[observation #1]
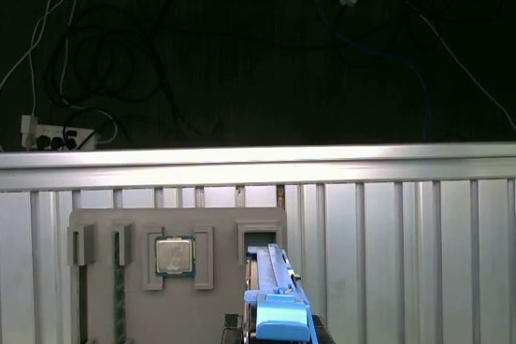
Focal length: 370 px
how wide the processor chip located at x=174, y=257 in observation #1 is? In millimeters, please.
36 millimetres
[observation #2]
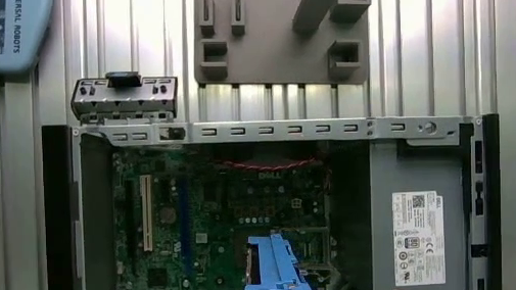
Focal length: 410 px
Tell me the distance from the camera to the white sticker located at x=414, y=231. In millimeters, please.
332 millimetres
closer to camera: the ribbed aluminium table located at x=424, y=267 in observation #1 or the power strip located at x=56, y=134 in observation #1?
The ribbed aluminium table
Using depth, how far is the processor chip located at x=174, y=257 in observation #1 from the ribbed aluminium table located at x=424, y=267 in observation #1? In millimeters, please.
251 millimetres
